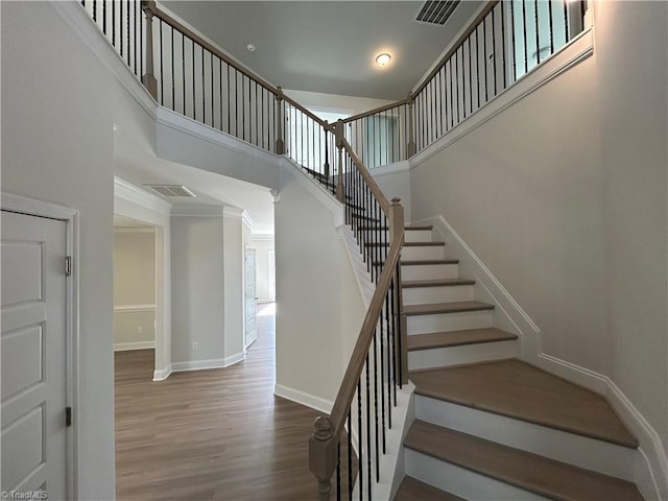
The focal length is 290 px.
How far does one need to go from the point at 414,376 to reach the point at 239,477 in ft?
5.42

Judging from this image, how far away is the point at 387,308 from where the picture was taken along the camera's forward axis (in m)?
1.87

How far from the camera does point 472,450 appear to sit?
5.06 ft

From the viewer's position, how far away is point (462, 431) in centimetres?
168

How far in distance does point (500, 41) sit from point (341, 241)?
3475mm

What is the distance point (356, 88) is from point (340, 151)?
10.5 feet

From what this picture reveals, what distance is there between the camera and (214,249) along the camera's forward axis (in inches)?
195

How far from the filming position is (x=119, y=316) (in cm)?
604

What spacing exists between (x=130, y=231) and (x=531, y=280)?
7014 mm

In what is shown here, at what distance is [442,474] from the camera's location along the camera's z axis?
1.51 meters

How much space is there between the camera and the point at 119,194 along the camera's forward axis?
11.2 feet

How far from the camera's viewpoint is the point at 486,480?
4.57 ft

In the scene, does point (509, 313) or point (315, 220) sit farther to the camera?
point (315, 220)

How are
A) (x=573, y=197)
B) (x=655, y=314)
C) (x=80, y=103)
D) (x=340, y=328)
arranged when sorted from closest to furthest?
1. (x=655, y=314)
2. (x=80, y=103)
3. (x=573, y=197)
4. (x=340, y=328)

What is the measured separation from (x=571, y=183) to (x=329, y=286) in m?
2.34

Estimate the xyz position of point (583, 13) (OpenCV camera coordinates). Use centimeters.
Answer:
(170, -162, 200)

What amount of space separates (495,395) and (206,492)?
2194 millimetres

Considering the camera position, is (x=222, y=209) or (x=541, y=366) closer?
(x=541, y=366)

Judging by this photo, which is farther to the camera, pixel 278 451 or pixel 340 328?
pixel 340 328

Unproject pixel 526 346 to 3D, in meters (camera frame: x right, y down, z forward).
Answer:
(1.47, 0.73, 2.23)

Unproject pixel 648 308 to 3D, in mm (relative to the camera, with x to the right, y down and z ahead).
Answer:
(1359, 250, 1267)

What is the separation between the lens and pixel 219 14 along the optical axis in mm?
4219

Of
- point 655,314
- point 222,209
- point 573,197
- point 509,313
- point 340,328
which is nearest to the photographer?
point 655,314
